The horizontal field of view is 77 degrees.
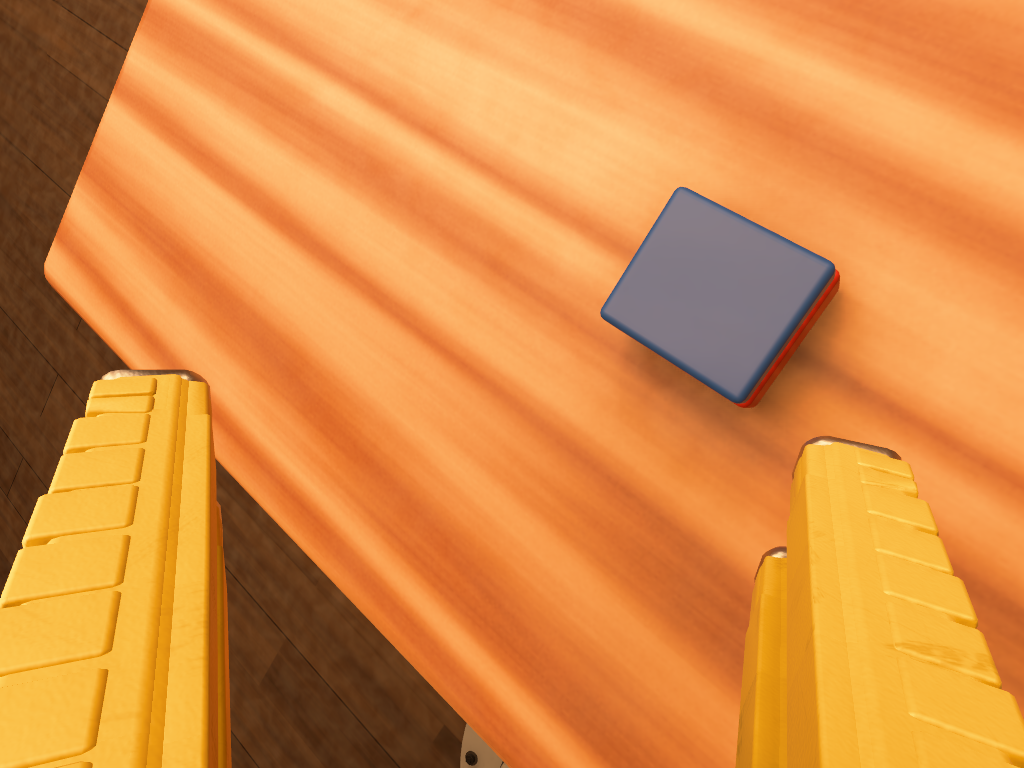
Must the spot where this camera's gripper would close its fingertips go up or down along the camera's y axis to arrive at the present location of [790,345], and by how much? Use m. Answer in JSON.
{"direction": "up", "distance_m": 0.036}

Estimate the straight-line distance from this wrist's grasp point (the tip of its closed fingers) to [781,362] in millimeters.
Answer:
121

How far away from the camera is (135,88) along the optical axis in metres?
0.410

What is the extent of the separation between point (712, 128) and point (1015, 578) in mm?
186

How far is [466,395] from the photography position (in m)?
0.296

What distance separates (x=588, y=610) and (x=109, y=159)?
0.408 meters

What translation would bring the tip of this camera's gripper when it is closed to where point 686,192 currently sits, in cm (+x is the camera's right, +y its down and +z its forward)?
(6.0, -8.7, 7.0)

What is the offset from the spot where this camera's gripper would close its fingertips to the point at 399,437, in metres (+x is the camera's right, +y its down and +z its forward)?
(-0.052, 0.003, 0.166)

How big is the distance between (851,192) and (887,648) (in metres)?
0.192

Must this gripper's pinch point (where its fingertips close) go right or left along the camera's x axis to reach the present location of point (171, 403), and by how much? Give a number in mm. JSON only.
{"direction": "left", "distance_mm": 60}

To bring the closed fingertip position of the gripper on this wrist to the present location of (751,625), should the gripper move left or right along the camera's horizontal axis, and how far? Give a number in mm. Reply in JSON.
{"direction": "right", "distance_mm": 53}

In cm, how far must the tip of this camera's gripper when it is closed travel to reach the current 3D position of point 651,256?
11.1

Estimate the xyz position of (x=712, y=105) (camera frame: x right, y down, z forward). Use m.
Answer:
(0.078, -0.108, 0.251)

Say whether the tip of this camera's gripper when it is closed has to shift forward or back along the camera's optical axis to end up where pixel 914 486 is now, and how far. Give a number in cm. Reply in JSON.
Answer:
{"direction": "back", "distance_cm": 2.5}

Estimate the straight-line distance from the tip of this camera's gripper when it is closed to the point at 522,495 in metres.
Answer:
0.139

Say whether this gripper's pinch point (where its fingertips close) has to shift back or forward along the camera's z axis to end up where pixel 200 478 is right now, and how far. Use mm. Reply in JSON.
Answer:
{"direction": "back", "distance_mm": 45}

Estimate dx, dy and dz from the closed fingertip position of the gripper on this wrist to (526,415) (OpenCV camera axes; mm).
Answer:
(8, -9, 137)

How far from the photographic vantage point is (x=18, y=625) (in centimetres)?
7.0

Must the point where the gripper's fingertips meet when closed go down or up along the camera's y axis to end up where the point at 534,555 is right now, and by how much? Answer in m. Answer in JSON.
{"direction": "down", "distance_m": 0.051}

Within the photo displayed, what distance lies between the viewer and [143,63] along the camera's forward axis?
40.7 centimetres
